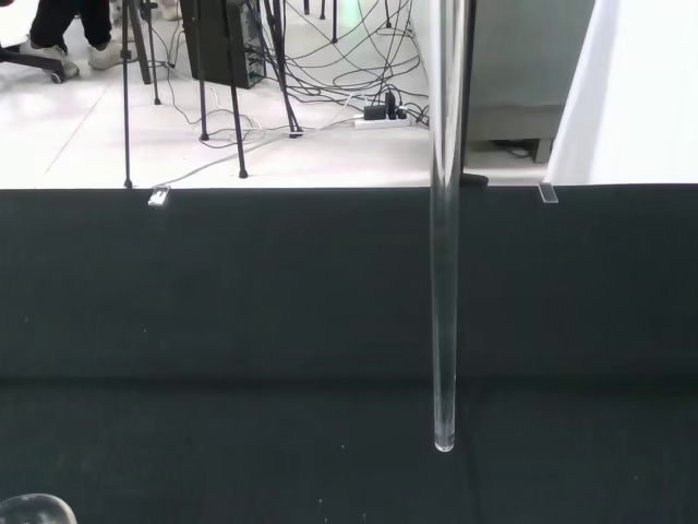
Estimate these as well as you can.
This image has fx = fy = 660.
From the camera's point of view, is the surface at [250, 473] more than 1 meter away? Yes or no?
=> no
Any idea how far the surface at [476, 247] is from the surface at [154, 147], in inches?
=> ~74 inches
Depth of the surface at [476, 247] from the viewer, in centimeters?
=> Around 77 centimeters.
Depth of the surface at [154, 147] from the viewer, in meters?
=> I'd say 2.39 meters.
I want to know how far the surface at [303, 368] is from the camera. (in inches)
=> Roughly 24 inches.
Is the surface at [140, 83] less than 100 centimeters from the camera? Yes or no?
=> no
